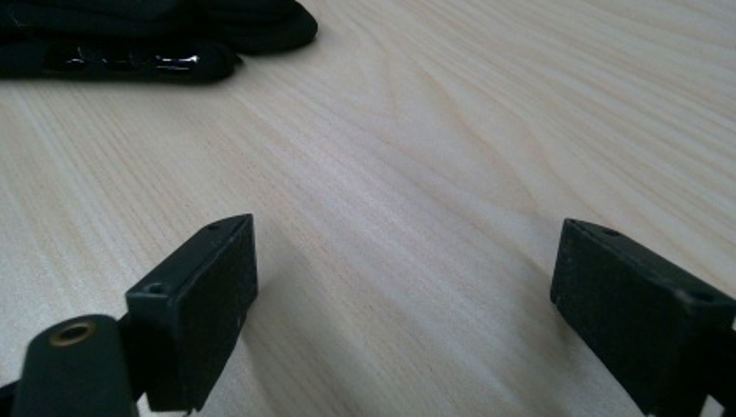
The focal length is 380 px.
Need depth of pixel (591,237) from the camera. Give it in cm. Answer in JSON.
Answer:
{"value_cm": 7.6}
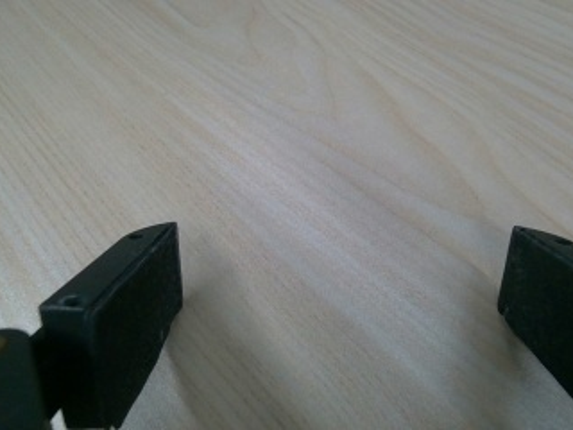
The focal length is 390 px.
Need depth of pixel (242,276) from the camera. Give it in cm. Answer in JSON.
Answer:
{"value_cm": 10.7}
